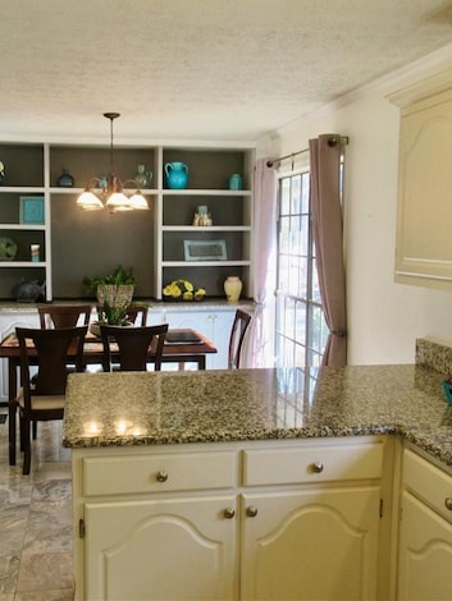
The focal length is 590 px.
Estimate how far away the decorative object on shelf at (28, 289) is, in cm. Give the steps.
Edge pixels: (11, 291), (45, 291)
Physical size ≈ 30.3 cm
Size in pixels = 45 − 11 = 34 px
Depth = focal length × physical size ÷ size in pixels = 590 × 30.3 ÷ 34 = 525.8 cm
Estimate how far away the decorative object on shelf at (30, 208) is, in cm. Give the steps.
Edge pixels: (32, 195), (32, 224)
Physical size ≈ 26.8 cm
Size in pixels = 224 − 195 = 29 px
Depth = focal length × physical size ÷ size in pixels = 590 × 26.8 ÷ 29 = 545.2 cm
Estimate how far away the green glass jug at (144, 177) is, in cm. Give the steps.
Edge pixels: (143, 164), (143, 188)
Physical size ≈ 22.6 cm
Size in pixels = 188 − 164 = 24 px
Depth = focal length × physical size ÷ size in pixels = 590 × 22.6 ÷ 24 = 555.6 cm
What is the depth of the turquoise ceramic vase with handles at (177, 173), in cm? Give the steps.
Edge pixels: (176, 161), (176, 189)
Physical size ≈ 26.4 cm
Size in pixels = 189 − 161 = 28 px
Depth = focal length × physical size ÷ size in pixels = 590 × 26.4 ÷ 28 = 556.3 cm
